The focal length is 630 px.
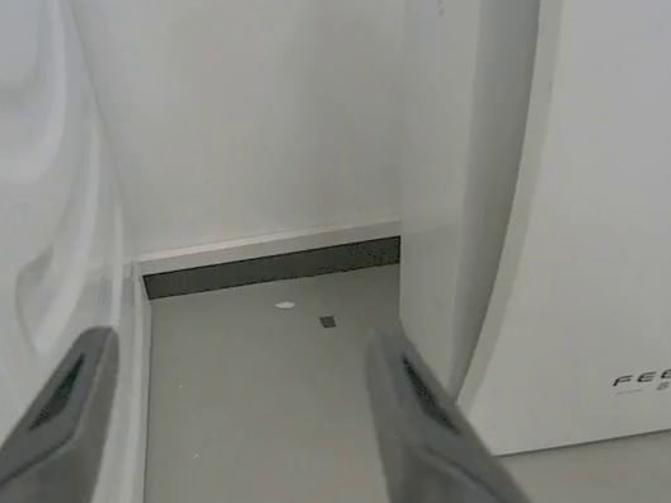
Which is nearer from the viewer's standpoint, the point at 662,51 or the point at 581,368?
the point at 662,51

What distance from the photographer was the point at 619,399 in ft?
1.856

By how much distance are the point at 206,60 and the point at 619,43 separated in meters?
0.427

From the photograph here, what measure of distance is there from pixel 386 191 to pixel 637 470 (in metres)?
0.400

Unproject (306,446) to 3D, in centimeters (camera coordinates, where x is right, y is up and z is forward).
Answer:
(-2.9, -19.7, 62.2)

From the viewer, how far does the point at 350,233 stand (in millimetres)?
819

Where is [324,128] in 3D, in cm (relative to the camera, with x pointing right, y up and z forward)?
(-1.5, 14.0, 74.0)

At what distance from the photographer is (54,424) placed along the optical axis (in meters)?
0.080

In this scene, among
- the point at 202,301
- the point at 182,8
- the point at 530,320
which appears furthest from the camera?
the point at 202,301

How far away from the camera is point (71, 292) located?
1.400 ft

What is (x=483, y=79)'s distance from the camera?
419 millimetres

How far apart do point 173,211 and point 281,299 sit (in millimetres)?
181

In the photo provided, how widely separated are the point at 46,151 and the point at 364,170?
16.65 inches

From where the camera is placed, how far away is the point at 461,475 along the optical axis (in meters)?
0.084

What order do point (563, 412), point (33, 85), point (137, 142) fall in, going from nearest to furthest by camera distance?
point (33, 85) → point (563, 412) → point (137, 142)

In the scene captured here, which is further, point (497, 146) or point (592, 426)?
point (592, 426)

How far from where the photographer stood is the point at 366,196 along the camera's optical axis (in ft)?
2.620

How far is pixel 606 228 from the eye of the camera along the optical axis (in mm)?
441

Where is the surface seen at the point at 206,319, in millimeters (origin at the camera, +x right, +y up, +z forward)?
(-168, -88, 796)

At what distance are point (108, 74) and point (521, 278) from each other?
46.8 cm

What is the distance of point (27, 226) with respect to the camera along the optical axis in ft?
1.166

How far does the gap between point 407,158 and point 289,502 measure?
13.24 inches
